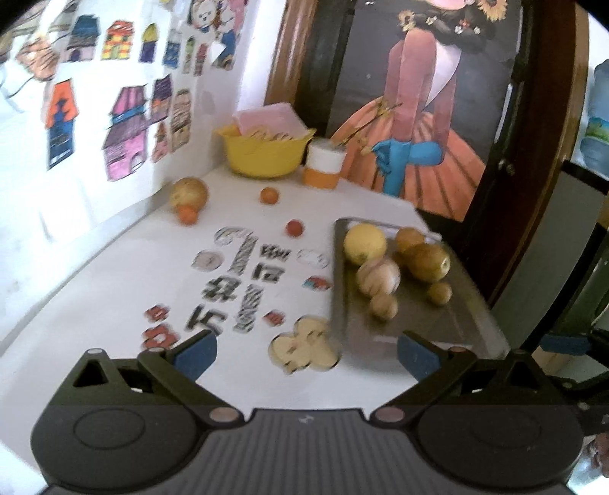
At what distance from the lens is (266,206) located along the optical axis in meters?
0.466

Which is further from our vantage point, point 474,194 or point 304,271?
point 474,194

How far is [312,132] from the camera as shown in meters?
0.586

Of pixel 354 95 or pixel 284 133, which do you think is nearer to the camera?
pixel 284 133

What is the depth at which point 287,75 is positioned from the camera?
577mm

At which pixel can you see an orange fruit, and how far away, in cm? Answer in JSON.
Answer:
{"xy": [408, 237], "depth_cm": 39.5}

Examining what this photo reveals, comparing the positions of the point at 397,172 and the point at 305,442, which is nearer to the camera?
the point at 305,442

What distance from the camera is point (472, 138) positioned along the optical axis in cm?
79.3

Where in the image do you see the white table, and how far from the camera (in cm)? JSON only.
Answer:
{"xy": [95, 289], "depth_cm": 21.9}

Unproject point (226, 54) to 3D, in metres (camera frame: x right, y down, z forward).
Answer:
(-0.163, -0.428, 0.442)

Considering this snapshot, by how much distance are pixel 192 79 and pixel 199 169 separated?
0.195 meters

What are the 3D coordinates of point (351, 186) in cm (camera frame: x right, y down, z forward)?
(11.1, -19.0, 66.9)

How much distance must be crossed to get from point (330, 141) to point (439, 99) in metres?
0.506

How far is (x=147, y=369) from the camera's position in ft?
0.243

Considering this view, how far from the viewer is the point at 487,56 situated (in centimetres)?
62.0

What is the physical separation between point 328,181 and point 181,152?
30.6 cm

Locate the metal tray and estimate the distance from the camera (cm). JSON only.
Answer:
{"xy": [453, 324], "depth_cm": 29.4}

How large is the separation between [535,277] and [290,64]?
930 millimetres

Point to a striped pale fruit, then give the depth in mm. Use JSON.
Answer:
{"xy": [379, 275], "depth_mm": 293}

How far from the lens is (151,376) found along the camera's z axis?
72 millimetres

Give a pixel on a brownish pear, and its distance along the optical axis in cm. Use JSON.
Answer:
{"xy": [428, 262], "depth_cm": 33.0}

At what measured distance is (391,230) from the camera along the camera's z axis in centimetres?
46.0

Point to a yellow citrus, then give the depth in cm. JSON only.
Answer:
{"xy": [365, 243], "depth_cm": 33.8}
